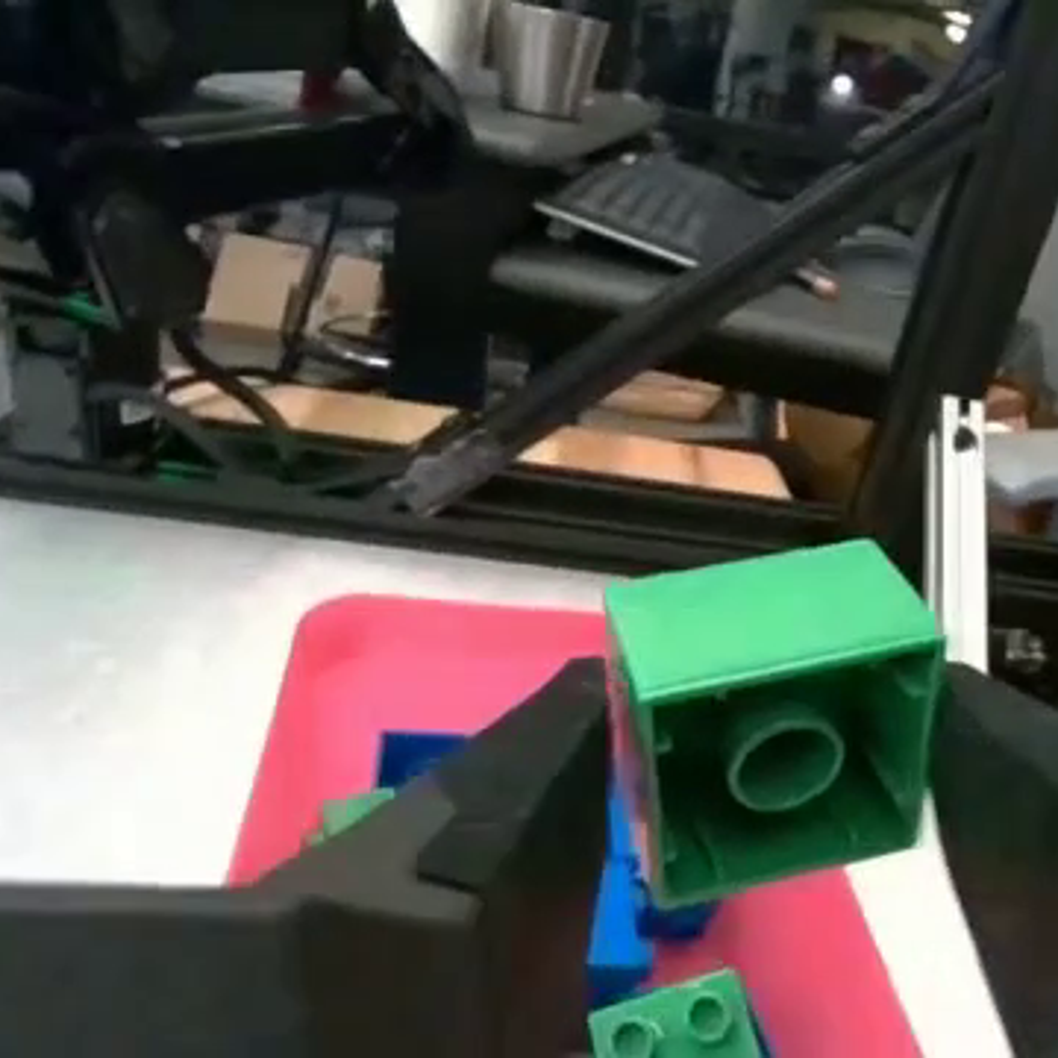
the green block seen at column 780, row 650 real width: 1.2 in
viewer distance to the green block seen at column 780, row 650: 3.7 in
